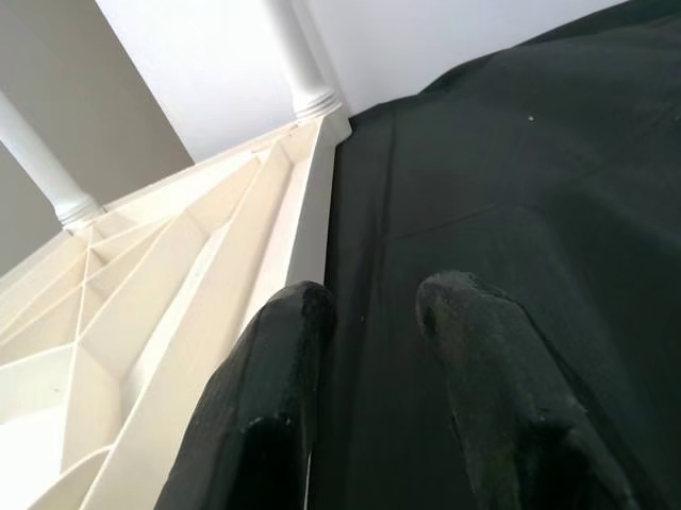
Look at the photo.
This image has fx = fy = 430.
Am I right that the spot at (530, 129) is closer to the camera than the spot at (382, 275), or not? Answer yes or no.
no
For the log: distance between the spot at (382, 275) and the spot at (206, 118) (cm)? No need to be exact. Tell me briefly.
About 38 centimeters, straight-line.
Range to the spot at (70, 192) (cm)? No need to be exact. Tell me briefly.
It's about 52 centimeters away.
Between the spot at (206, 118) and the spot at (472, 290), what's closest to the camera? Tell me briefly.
Should be the spot at (472, 290).
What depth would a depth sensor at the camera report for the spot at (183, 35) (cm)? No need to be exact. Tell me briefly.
47 centimeters from the camera.
